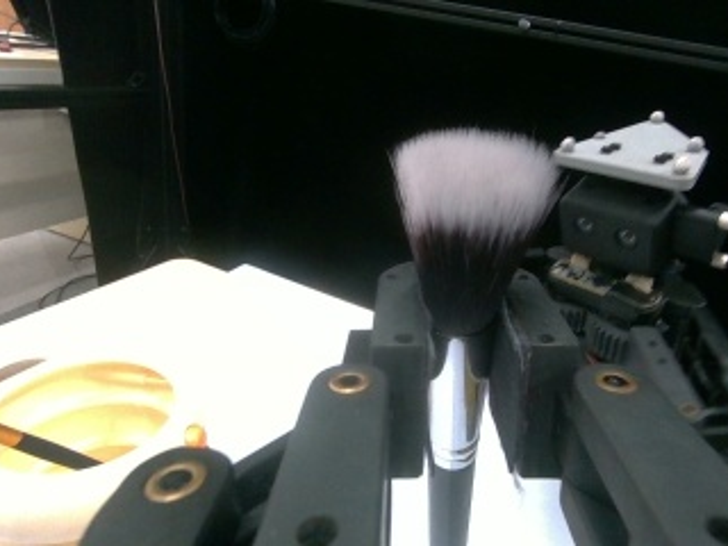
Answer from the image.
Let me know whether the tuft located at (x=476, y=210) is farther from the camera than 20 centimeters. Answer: no
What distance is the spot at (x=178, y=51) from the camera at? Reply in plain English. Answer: Somewhere near 136.1 centimeters.
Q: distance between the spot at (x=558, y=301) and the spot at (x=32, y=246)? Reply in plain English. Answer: Around 228.9 centimeters, point to point.
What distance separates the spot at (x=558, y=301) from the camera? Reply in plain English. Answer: Roughly 21.9 centimeters.
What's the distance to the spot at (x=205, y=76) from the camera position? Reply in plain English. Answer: I'd say 141.1 centimeters.
